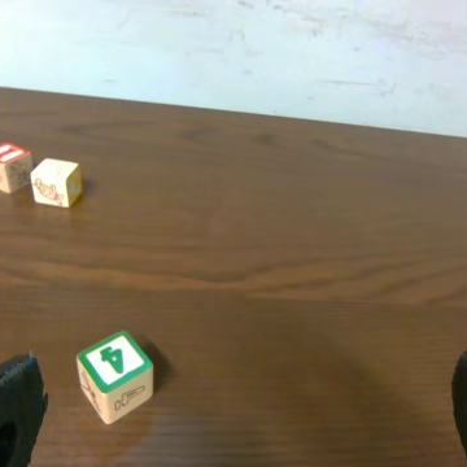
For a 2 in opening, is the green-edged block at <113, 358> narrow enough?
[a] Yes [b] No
a
